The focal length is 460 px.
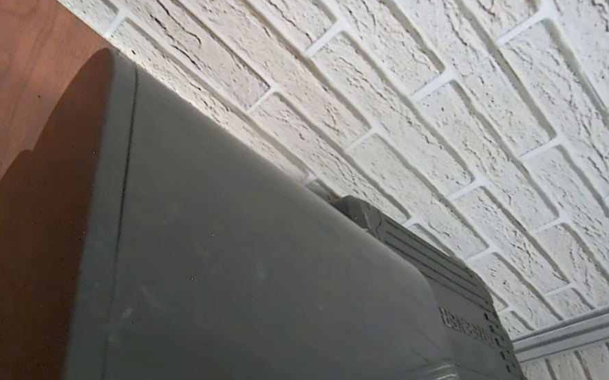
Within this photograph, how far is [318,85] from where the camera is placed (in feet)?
1.826

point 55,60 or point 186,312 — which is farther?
point 55,60

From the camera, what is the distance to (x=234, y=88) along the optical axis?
1.774 ft

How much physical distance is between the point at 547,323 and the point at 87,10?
35.64 inches

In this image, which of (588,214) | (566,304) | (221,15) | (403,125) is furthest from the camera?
(566,304)

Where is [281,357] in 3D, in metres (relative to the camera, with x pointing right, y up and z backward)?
(-0.008, -0.046, -0.136)

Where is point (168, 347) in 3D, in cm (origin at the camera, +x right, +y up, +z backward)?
(-3.1, -3.4, -10.1)

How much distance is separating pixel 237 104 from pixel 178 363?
47.6 centimetres

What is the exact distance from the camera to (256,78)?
53.7 centimetres

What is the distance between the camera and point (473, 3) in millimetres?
522

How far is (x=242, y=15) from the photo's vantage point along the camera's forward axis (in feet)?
1.598

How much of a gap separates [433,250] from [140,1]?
1.508 ft

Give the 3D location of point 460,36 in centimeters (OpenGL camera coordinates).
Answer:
(14.7, 14.4, -54.5)

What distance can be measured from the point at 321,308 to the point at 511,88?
0.499 meters

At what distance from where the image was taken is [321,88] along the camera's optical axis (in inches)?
22.09

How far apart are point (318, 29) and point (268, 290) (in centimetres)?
41.1

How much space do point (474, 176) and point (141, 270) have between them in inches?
24.78

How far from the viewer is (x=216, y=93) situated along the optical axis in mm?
540

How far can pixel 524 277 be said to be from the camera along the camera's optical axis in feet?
2.821

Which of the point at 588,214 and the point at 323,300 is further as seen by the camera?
the point at 588,214

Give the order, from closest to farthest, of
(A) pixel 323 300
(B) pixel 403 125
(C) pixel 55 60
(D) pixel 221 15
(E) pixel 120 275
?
(E) pixel 120 275 < (A) pixel 323 300 < (C) pixel 55 60 < (D) pixel 221 15 < (B) pixel 403 125

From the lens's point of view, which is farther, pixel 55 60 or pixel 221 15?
pixel 221 15

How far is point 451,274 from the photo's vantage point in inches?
26.57
